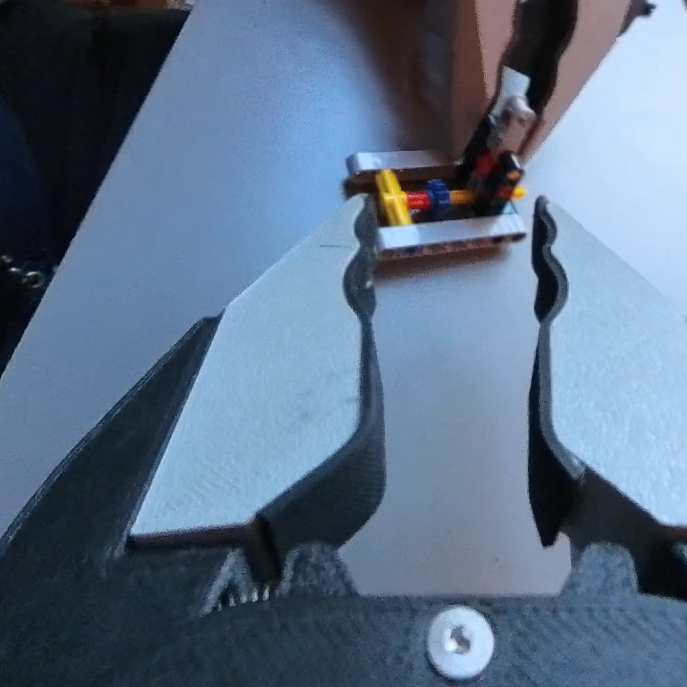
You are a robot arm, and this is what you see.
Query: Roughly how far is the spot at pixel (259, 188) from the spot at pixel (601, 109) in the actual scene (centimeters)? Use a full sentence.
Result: The spot at pixel (259, 188) and the spot at pixel (601, 109) sit about 15.1 cm from each other.
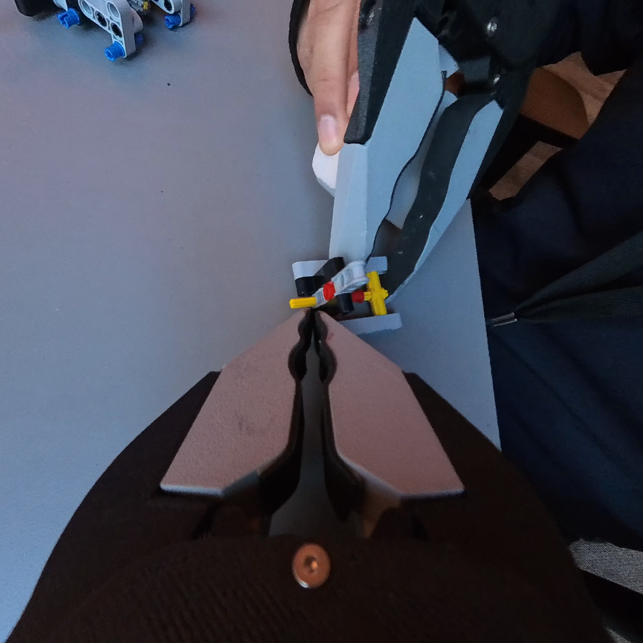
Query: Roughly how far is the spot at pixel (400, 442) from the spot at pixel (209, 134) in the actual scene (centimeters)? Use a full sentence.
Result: The spot at pixel (400, 442) and the spot at pixel (209, 134) sit about 18.9 cm from each other.
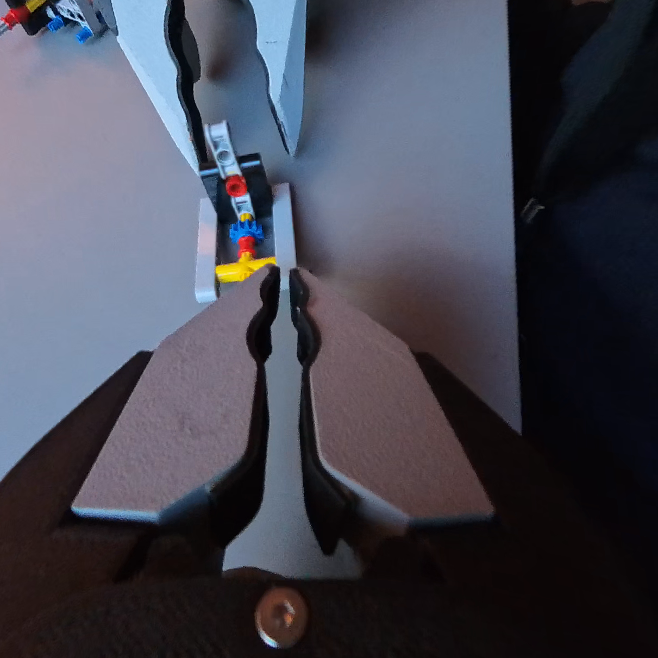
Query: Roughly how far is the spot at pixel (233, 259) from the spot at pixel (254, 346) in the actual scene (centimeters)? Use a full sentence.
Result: The spot at pixel (233, 259) and the spot at pixel (254, 346) sit about 9.1 cm from each other.
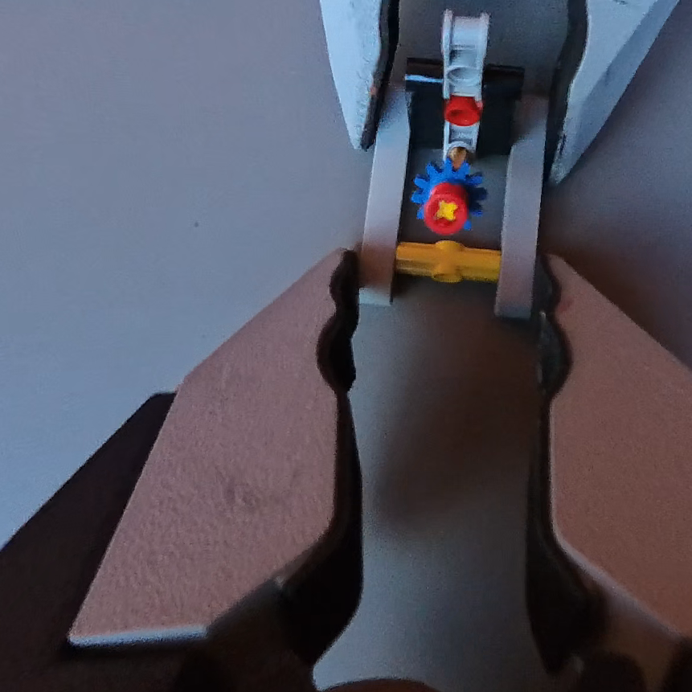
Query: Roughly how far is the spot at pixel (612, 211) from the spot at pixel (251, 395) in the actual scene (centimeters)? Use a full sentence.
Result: The spot at pixel (612, 211) and the spot at pixel (251, 395) sit about 10.6 cm from each other.
